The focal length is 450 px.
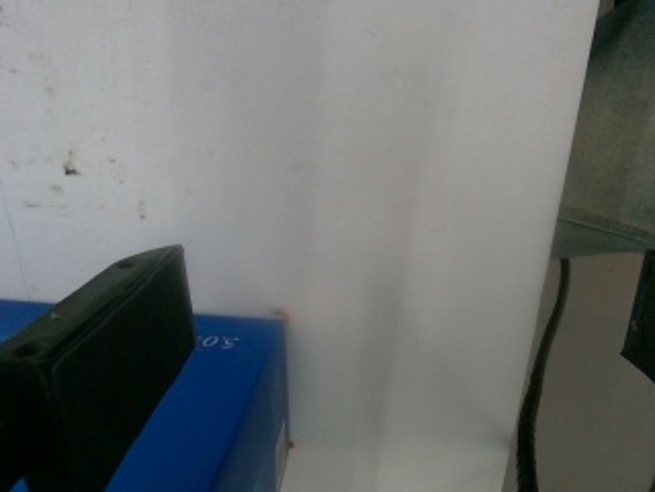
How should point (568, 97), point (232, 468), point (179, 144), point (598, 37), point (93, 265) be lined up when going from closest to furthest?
1. point (232, 468)
2. point (568, 97)
3. point (179, 144)
4. point (93, 265)
5. point (598, 37)

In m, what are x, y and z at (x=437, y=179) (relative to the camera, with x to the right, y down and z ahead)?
(0.056, -0.034, 0.220)

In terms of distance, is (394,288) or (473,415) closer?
(394,288)

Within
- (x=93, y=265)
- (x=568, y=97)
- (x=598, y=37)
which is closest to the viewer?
(x=568, y=97)

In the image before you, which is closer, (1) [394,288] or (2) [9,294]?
(1) [394,288]

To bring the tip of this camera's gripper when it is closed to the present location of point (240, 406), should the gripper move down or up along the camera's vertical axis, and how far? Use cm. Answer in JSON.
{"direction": "down", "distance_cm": 6.1}

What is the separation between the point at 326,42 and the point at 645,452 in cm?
130.2

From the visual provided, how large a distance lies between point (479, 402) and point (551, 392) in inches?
35.46

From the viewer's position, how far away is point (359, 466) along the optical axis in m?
0.288

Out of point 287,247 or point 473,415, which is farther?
point 473,415

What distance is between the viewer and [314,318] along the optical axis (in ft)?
0.838

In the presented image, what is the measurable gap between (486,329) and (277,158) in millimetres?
147

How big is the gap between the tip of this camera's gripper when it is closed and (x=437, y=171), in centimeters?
12.1

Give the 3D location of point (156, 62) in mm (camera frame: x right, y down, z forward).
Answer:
(-81, -88, 220)

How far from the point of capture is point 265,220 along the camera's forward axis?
9.42 inches

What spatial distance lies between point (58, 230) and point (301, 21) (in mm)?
173

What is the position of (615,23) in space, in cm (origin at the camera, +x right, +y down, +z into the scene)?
(22.0, -17.0, 31.9)

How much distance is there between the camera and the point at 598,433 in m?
1.031

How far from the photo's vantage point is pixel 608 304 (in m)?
0.917

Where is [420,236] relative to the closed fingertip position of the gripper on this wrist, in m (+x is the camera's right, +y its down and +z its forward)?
(0.030, -0.012, 0.119)

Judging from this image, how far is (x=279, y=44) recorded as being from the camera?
0.686 feet

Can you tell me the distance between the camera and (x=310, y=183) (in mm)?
229

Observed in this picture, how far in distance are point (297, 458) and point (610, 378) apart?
0.982 meters

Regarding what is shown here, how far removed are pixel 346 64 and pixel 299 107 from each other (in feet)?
0.099

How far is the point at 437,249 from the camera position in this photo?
0.762 ft

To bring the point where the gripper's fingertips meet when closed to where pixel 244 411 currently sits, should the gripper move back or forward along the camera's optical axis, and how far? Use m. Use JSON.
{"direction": "forward", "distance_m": 0.080}

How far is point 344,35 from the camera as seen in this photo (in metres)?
0.204
